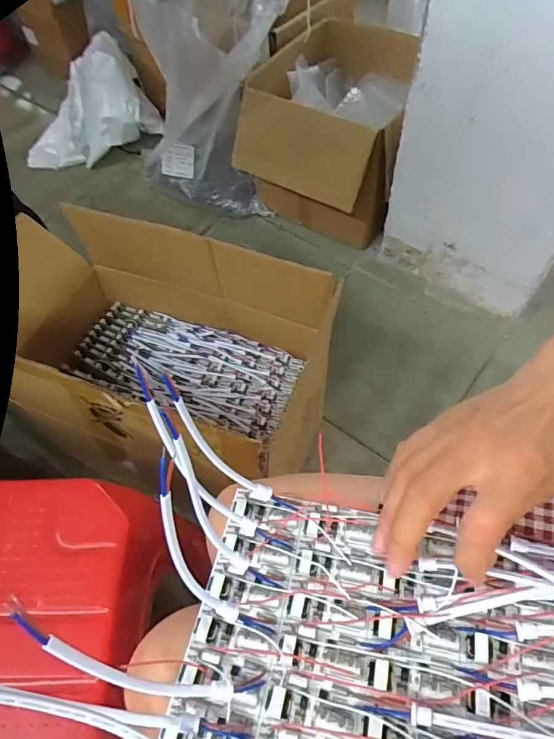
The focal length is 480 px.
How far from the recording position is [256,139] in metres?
1.063

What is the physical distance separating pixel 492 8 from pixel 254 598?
0.755m

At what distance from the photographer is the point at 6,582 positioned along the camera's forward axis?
0.399m

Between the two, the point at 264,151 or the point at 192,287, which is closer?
the point at 192,287

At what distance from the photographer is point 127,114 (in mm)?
1426

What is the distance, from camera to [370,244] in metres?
1.259

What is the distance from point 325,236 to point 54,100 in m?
1.269

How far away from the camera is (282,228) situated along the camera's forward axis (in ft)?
4.367

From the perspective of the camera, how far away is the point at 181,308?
35.21 inches

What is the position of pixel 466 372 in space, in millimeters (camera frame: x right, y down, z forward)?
(426, 8, 1069)

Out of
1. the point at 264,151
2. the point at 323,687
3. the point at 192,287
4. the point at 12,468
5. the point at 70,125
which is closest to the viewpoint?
the point at 323,687

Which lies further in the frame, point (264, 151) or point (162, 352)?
point (264, 151)

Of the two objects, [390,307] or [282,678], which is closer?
[282,678]

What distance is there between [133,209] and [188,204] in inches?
7.69

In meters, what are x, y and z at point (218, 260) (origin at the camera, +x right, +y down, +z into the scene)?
(-0.091, -0.170, 0.743)

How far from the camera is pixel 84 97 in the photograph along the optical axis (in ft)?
4.780

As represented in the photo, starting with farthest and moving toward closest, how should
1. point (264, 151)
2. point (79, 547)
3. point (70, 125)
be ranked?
point (70, 125)
point (264, 151)
point (79, 547)

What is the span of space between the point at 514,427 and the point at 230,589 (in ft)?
0.667

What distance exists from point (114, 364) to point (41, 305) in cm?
16.1

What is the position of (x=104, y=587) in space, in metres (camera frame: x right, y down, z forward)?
(-0.143, 0.181, 0.395)

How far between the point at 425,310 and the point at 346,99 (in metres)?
0.560

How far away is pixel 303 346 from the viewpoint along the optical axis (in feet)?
2.731

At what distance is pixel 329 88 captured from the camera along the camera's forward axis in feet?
4.250
